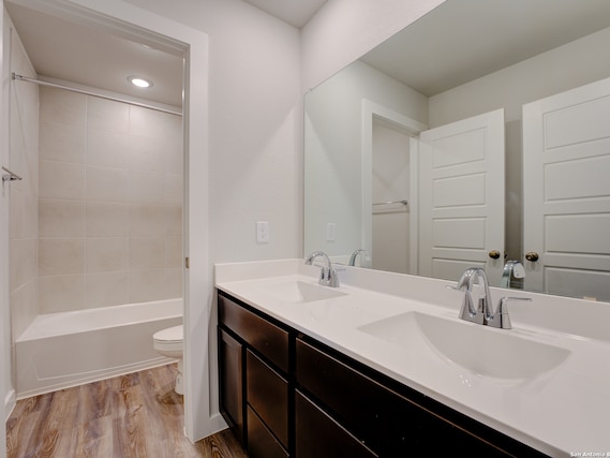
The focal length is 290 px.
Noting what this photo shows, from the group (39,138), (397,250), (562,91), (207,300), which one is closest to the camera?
(562,91)

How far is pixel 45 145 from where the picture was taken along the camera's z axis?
8.18 feet

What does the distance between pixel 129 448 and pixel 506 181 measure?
2.06m

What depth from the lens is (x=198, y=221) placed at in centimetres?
149

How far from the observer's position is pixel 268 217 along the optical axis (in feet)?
5.72

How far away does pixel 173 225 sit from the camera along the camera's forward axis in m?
3.05

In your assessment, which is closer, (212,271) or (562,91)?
(562,91)

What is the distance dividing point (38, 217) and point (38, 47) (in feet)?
4.10

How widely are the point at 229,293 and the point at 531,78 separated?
140 centimetres

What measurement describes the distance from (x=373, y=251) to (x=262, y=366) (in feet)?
2.35

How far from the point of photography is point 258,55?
5.58ft

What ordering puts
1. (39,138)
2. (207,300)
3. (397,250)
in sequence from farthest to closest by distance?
(39,138) > (207,300) > (397,250)

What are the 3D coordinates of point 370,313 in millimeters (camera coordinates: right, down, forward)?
(229, 292, 989)

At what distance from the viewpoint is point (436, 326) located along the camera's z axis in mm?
905

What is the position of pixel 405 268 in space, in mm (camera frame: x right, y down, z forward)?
(435, 170, 1220)

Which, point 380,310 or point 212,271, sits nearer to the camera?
point 380,310

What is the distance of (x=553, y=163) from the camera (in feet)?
2.67

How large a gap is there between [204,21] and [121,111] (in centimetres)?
173

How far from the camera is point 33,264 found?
236 centimetres

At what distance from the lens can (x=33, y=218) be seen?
2363 millimetres

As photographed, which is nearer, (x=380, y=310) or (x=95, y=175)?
(x=380, y=310)

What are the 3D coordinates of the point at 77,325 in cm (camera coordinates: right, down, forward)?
(-179, 76, 239)

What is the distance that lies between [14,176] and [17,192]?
0.34 metres
